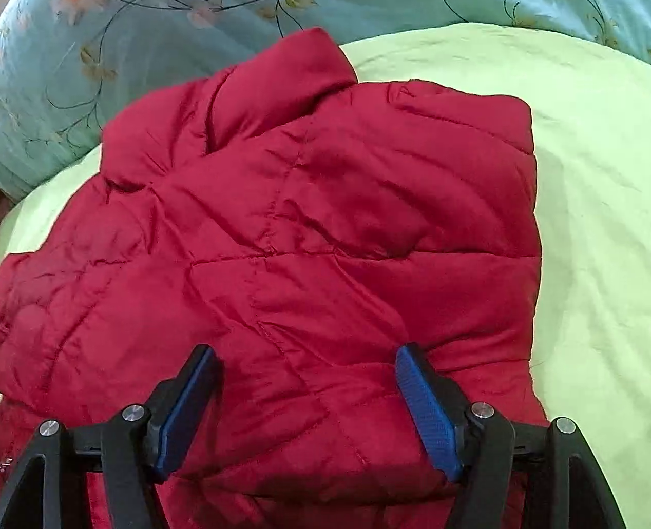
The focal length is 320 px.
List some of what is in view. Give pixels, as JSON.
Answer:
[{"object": "green sheet", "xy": [615, 222]}]

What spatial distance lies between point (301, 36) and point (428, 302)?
21.0cm

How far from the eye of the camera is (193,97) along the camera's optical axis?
0.238 meters

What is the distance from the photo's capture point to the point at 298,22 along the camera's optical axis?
0.834ft

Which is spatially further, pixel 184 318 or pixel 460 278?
pixel 184 318

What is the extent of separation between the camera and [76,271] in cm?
16.2

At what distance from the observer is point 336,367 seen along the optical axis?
0.372ft

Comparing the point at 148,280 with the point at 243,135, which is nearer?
the point at 148,280

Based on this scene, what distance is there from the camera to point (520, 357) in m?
0.098

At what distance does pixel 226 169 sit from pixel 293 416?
125 mm

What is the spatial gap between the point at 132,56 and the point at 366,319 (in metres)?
0.392

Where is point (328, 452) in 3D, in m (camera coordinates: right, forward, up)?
(0.002, 0.094, -0.064)

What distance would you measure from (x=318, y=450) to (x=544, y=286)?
0.126 m

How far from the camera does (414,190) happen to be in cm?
11.1

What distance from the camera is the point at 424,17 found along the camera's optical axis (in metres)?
0.234

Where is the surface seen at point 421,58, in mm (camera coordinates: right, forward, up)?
(89, 228, 182)

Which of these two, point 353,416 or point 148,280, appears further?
point 148,280

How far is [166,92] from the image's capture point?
9.58 inches
